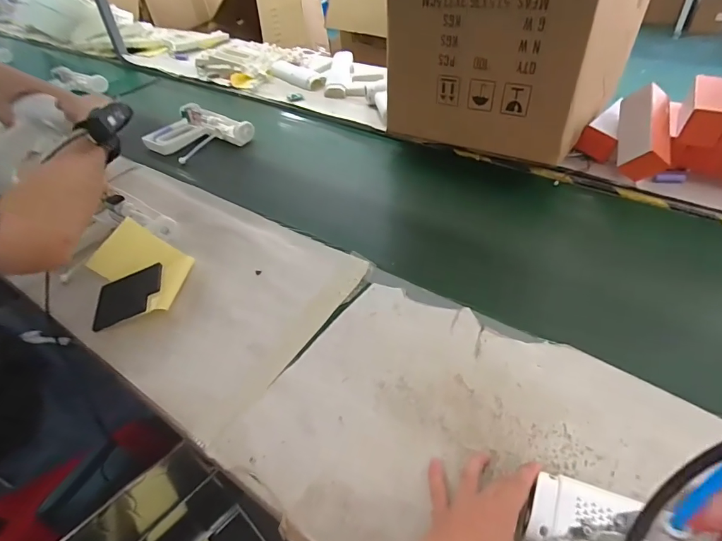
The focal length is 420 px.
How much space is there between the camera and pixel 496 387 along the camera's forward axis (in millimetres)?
498

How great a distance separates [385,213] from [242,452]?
2.073ft

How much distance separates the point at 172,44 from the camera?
1660 millimetres

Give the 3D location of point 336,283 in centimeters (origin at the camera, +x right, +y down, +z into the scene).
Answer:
(-3.7, 2.0, 63.3)

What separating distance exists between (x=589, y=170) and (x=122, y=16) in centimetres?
230.7

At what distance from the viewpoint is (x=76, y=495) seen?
118.1 cm

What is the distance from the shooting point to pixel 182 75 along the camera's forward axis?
1.52 m

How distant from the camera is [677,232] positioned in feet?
2.46

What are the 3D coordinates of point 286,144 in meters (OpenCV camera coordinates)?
(-0.190, -0.323, 1.064)

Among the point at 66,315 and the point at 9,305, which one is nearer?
the point at 66,315

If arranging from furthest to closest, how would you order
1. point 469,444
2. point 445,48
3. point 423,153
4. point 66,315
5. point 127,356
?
1. point 423,153
2. point 445,48
3. point 66,315
4. point 127,356
5. point 469,444

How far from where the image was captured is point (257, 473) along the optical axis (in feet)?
1.49

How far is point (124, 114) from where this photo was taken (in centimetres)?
61.3

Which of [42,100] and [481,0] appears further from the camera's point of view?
[42,100]

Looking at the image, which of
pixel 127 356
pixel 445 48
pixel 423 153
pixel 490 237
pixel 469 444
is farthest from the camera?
pixel 423 153

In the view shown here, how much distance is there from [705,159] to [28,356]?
1318 millimetres

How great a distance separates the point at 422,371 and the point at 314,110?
86.5 centimetres

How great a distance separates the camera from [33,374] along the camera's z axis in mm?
786

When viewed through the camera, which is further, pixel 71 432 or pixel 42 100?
pixel 42 100

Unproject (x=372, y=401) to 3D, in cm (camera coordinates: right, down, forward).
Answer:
(1.4, 15.8, 50.0)

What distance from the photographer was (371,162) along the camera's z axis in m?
1.00

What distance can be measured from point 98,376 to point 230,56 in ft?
3.88

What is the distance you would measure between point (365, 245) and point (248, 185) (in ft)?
1.16
